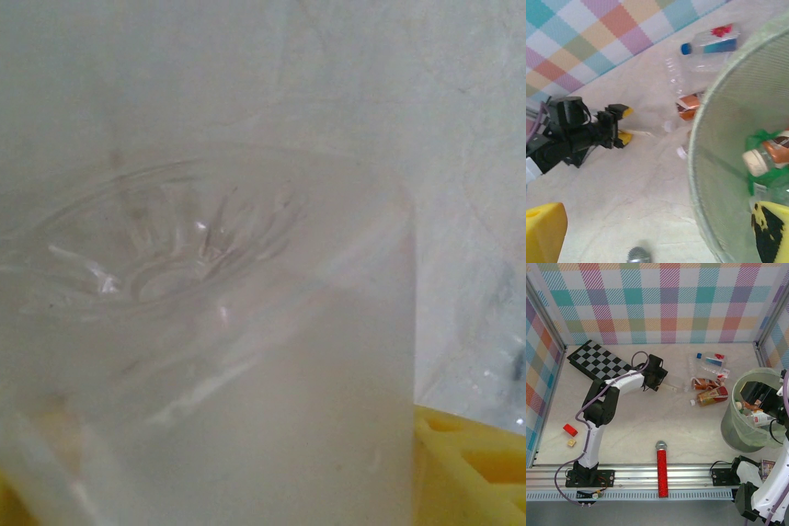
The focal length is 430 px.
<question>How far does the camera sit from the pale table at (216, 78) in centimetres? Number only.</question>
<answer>9.1</answer>
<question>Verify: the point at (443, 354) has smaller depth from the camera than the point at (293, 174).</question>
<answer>No.</answer>
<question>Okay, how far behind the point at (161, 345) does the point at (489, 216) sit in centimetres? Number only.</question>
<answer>10.4</answer>
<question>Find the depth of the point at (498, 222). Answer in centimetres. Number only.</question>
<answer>21.0</answer>
